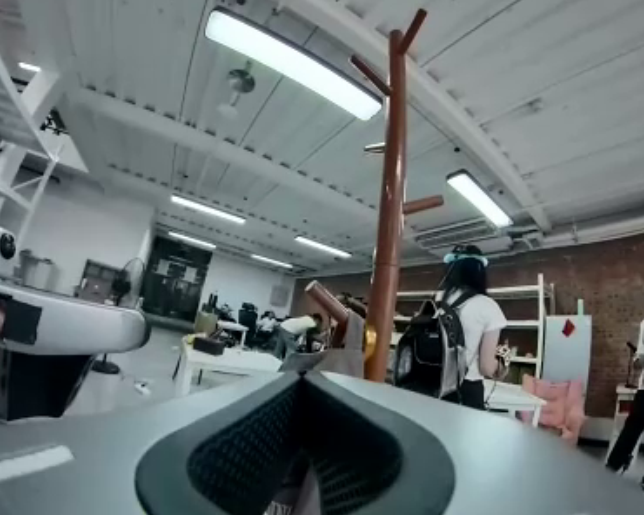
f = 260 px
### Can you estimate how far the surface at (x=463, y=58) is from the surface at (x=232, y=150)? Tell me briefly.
Looks like 8.1 ft.

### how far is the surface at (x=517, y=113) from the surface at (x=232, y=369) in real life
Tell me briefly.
~9.5 ft

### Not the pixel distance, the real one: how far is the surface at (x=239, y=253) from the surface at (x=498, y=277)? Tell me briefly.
14.7 ft or so.

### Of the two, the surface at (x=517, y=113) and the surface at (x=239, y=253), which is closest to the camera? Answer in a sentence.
The surface at (x=517, y=113) is nearer.

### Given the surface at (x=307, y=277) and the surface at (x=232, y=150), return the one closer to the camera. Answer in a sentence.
That would be the surface at (x=232, y=150).

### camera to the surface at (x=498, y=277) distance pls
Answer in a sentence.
I'd say 11.8 ft.

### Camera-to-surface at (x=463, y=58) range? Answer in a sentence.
The depth is 4.6 ft.

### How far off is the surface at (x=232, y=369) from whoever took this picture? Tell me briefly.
Depth: 5.5 ft.

